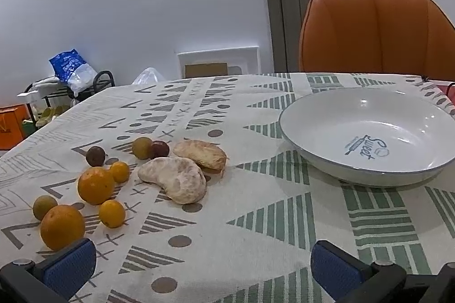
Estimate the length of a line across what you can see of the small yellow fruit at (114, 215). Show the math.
True size ≈ 2.6 cm
Edge pixels: (102, 203), (122, 224)
Size in pixels = √((122 - 102)² + (224 - 203)²) = 29 px
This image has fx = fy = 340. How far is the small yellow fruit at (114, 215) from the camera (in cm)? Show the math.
Distance from the camera = focal length · true size / size in pixels = 340 · 2.6 / 29 = 30.5 cm
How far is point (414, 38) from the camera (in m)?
0.725
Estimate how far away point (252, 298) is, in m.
0.209
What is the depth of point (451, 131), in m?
0.287
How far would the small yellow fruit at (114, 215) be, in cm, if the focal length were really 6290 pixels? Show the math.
Distance from the camera = focal length · true size / size in pixels = 6290 · 2.6 / 29 = 563.9 cm
